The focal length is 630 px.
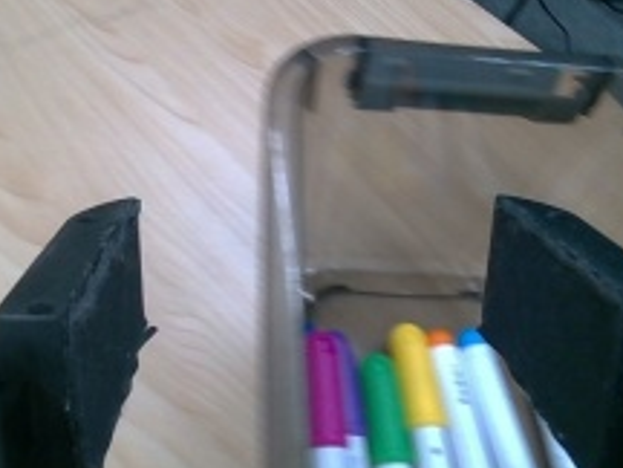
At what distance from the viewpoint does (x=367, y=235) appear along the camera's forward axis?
311 millimetres

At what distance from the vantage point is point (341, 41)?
22.6 cm

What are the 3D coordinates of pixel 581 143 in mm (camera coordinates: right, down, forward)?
(109, -37, 262)

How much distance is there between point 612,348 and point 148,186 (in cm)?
28.7

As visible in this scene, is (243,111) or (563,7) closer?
(243,111)

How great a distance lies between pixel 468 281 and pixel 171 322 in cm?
15.1

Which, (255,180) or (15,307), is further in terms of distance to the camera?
(255,180)

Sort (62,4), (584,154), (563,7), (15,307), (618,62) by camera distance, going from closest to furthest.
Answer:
(15,307)
(618,62)
(584,154)
(62,4)
(563,7)

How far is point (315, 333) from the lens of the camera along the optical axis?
0.906 feet

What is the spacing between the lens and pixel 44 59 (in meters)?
0.371

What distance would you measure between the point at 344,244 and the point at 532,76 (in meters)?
0.118

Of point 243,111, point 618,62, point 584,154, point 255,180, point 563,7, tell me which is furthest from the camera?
point 563,7

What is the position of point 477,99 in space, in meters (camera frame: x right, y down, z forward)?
(0.064, -0.053, 0.247)

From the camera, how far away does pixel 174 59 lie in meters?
0.389

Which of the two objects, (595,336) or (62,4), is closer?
(595,336)

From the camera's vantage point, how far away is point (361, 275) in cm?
32.2

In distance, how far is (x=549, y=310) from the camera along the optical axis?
0.088 m

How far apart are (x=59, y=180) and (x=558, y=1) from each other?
165.6cm

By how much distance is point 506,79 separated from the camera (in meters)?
0.242

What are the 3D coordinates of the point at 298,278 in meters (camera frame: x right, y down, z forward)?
(-0.004, 0.012, 0.168)

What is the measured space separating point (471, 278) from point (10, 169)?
0.820 ft

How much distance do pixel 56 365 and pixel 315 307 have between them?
0.244 metres

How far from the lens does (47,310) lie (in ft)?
0.219
